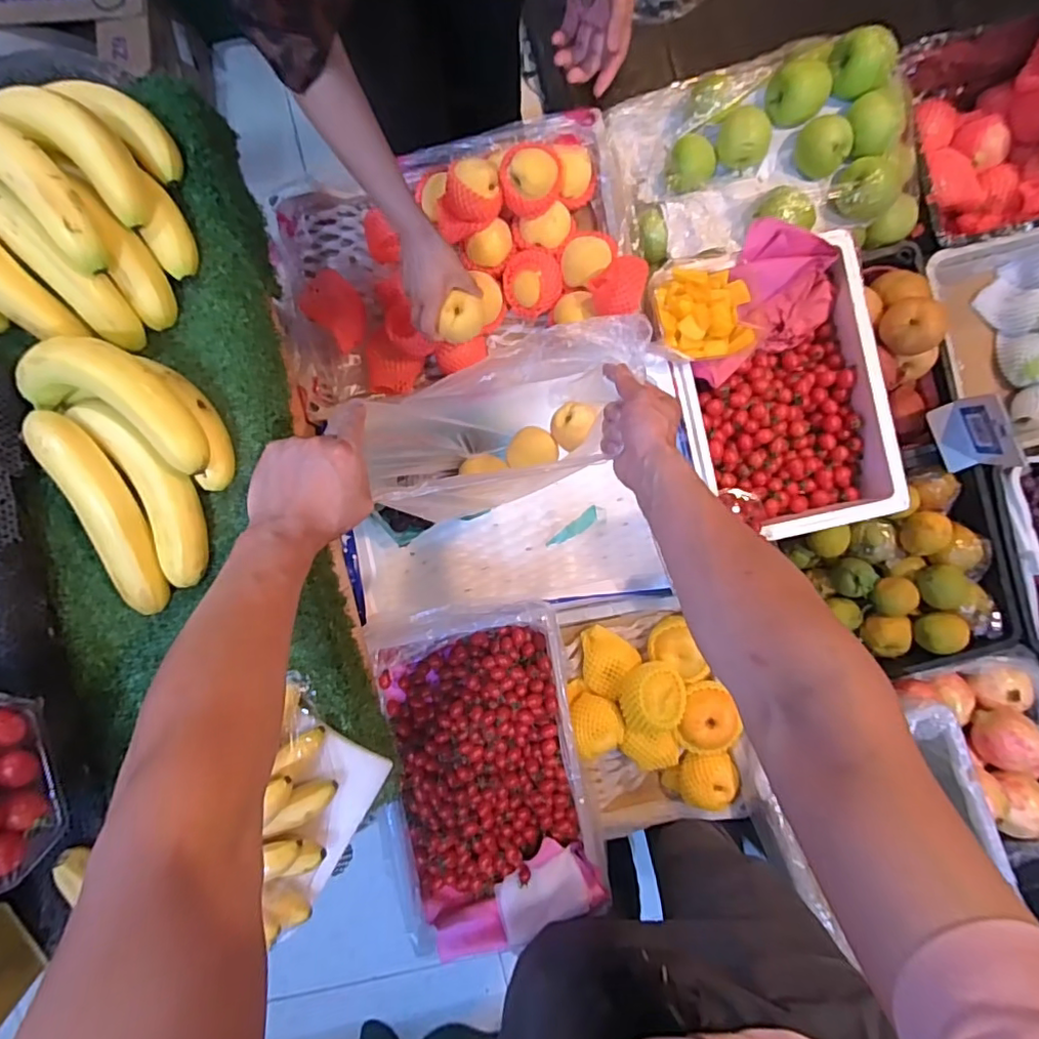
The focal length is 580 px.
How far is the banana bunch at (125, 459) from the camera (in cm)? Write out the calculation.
Opposite edges: (44, 339), (195, 586)
Actual span ≈ 22.9 cm
Span in the image = √((195 − 44)² + (586 − 339)²) = 289 px
Distance from the camera = focal length × actual span / span in the image = 580 × 22.9 / 289 = 46.0 cm
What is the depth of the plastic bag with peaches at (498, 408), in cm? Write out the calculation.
Opposite edges: (368, 480), (646, 362)
Actual span ≈ 35.8 cm
Span in the image = √((646 − 368)² + (480 − 362)²) = 302 px
Distance from the camera = focal length × actual span / span in the image = 580 × 35.8 / 302 = 68.8 cm
